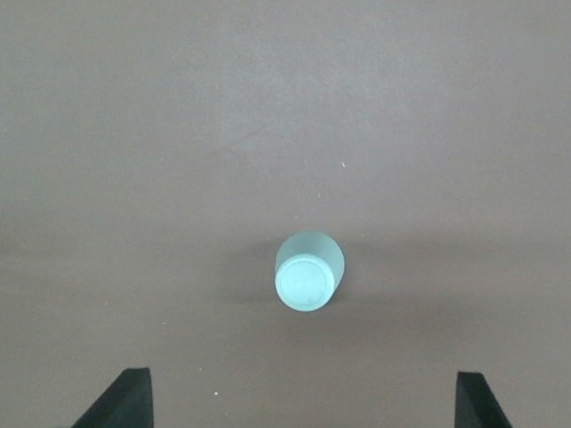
* **gripper lateral delta to the light blue cup:** Left 19 millimeters
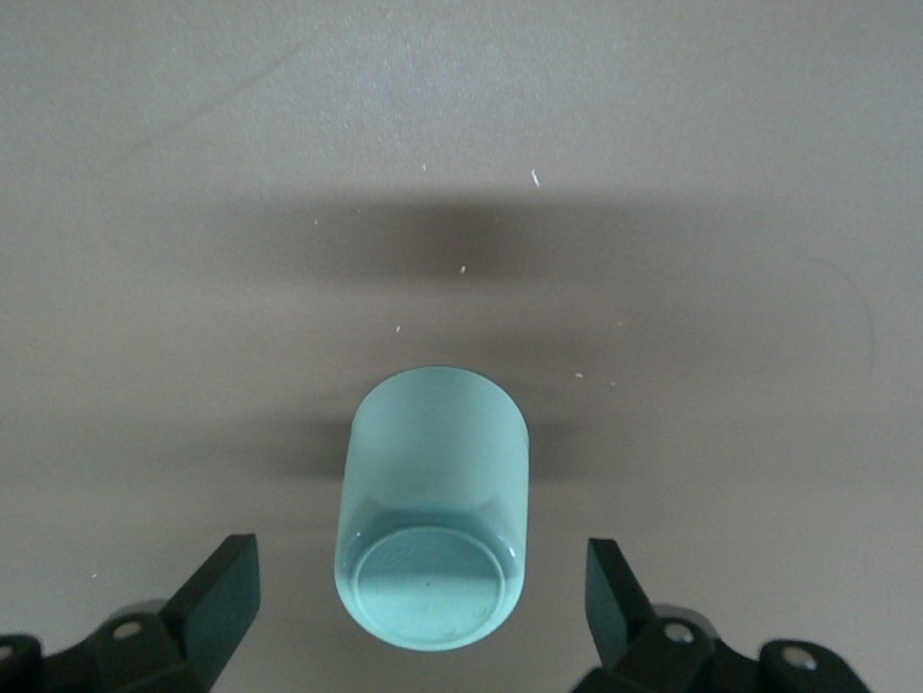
* **gripper lateral delta to the light blue cup:** Right 2 millimeters
